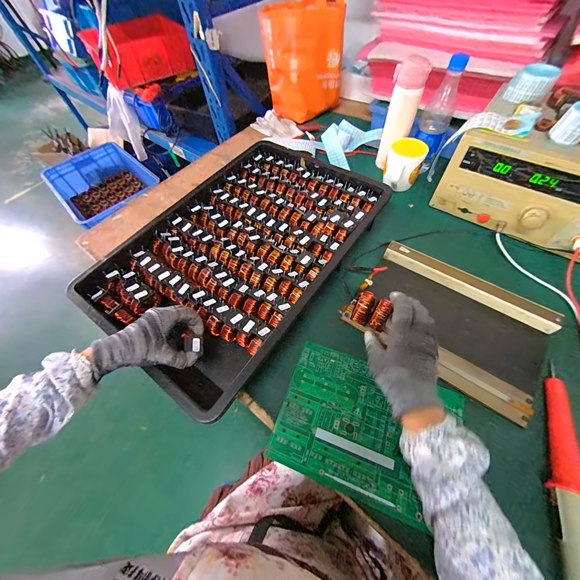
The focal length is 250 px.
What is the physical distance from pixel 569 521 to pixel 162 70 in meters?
1.728

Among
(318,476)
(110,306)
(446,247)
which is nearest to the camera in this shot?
(318,476)

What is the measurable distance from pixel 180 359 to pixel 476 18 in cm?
98.0

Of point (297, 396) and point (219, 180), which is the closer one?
point (297, 396)

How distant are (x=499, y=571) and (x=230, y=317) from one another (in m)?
0.404

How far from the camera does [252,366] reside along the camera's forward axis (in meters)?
0.361

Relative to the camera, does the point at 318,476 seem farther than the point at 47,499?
No

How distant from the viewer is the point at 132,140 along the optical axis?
4.209 feet

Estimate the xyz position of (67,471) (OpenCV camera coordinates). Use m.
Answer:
(-0.846, 0.689, 0.965)

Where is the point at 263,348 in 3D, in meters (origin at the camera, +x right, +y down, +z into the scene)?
(-0.039, 0.086, 0.372)

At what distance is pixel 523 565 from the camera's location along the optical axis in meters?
0.231

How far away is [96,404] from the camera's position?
3.501ft

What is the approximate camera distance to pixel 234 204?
1.846 ft

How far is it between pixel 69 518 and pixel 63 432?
29.2 cm

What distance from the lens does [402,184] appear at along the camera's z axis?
2.018 ft

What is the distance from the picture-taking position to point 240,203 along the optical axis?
0.571 meters

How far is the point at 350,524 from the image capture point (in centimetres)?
42.9

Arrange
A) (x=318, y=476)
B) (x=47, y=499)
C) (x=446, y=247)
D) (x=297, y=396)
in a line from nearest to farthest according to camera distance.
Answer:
(x=318, y=476), (x=297, y=396), (x=446, y=247), (x=47, y=499)

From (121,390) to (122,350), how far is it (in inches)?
38.24

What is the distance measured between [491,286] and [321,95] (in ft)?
2.390

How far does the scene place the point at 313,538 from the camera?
0.393 meters

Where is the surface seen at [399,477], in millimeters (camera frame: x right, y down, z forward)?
(150, 257, 348)
